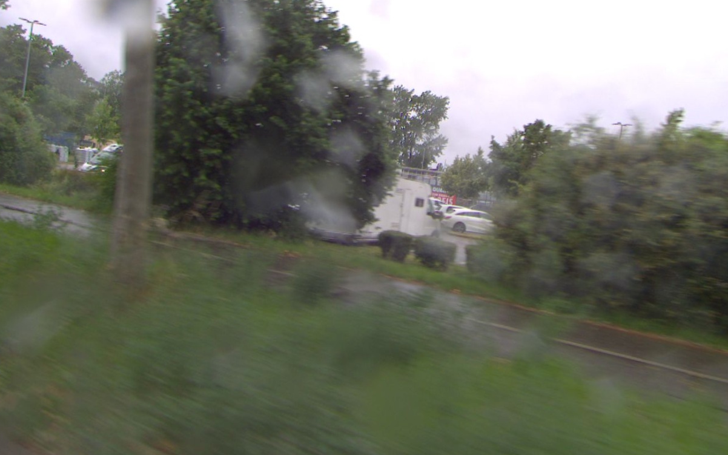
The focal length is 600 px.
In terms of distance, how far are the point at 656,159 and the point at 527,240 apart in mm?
2388

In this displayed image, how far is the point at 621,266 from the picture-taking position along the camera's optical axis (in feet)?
30.1

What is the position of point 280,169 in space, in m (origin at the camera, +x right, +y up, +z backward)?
(-1.91, 1.29, -13.90)

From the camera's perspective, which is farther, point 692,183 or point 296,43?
point 296,43

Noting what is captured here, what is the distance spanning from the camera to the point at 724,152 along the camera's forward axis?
884 cm

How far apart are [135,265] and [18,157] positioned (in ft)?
62.3

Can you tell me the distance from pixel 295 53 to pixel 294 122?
1.62m

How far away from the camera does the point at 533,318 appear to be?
933 cm

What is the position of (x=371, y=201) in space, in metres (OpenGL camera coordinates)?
(0.22, 0.71, -16.59)

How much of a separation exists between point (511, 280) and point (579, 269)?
1152 millimetres

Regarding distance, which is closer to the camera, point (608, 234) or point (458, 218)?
point (608, 234)

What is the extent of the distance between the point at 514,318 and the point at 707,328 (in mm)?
3032

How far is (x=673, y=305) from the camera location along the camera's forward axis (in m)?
9.10

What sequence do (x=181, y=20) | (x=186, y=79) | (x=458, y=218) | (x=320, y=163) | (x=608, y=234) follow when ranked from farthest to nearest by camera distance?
(x=458, y=218), (x=320, y=163), (x=181, y=20), (x=186, y=79), (x=608, y=234)

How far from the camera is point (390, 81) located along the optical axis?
1505cm

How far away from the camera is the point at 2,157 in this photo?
21.3m

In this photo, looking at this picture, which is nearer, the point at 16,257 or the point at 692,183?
the point at 16,257

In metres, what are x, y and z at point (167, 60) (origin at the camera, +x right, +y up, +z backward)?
(-4.52, 3.72, -13.90)

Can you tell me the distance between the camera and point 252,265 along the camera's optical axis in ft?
23.5

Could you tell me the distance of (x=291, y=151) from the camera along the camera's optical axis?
45.1 ft

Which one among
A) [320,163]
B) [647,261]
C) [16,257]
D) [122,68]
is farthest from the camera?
[320,163]

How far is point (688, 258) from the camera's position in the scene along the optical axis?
343 inches

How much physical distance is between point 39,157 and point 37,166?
35cm
